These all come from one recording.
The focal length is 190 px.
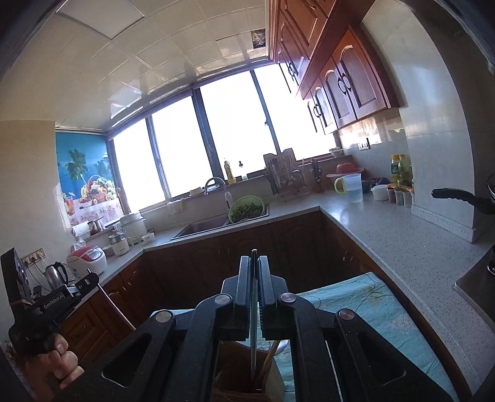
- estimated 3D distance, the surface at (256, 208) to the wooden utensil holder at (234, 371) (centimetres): 132.9
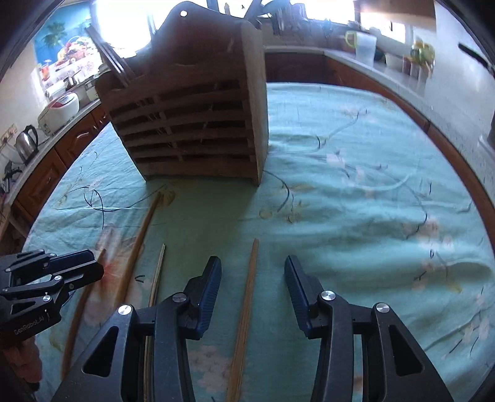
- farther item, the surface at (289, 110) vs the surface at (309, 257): surface at (289, 110)
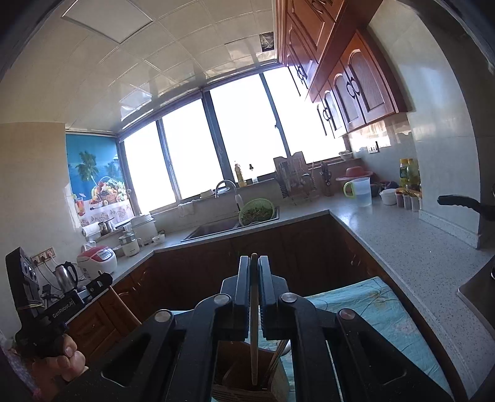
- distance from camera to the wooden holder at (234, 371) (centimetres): 22.2
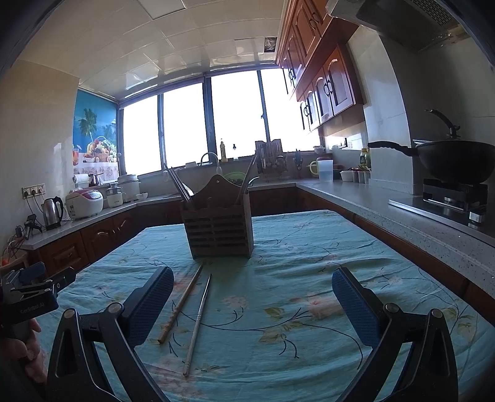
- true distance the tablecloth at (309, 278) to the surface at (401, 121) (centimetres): 75.3
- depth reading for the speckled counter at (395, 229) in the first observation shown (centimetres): 57.5
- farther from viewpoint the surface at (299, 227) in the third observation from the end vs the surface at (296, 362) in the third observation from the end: surface at (299, 227) in the third observation from the end
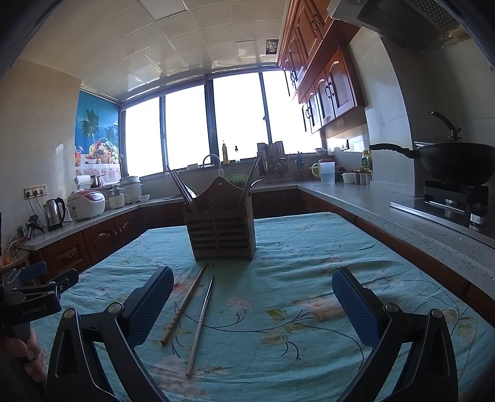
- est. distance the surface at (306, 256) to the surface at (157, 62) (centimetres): 225.6
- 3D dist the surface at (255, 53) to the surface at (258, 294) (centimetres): 227.3
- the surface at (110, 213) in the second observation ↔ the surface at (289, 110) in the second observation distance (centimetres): 29.1
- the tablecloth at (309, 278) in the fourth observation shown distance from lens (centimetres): 29.4
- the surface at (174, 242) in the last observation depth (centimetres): 57.4
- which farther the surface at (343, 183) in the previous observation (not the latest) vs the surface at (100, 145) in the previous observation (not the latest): surface at (100, 145) in the previous observation (not the latest)
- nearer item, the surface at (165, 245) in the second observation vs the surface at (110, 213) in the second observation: surface at (165, 245) in the second observation
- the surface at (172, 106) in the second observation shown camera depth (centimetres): 12.1
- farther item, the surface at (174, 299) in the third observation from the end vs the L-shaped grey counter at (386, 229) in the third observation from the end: surface at (174, 299) in the third observation from the end
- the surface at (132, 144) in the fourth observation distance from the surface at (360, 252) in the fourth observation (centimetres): 274.4
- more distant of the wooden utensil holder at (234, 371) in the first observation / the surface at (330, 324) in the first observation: wooden utensil holder at (234, 371) in the first observation
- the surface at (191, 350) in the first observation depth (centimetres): 4.6
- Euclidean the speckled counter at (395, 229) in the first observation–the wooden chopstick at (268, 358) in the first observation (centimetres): 66.8
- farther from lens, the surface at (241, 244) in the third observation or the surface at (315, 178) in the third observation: surface at (315, 178) in the third observation
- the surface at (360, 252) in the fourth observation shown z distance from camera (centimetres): 34.6
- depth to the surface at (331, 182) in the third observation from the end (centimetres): 151.7
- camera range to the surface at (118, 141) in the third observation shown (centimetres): 199.4
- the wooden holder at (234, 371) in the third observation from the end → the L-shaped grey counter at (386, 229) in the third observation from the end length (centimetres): 75.2
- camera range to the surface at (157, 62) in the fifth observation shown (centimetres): 137.0
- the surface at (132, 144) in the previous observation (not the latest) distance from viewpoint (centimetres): 211.1
